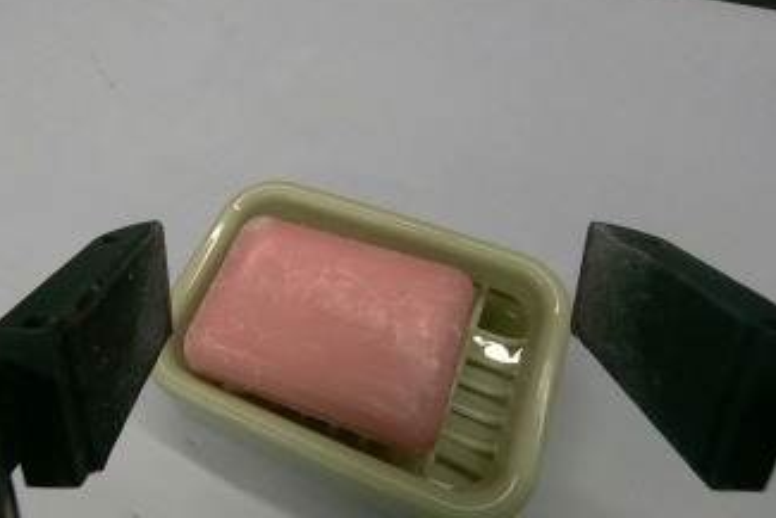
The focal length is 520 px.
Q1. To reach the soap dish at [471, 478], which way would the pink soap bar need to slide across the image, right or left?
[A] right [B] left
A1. A

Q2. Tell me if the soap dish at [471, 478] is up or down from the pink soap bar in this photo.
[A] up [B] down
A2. B

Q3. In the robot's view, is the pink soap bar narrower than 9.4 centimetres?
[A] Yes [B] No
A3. A

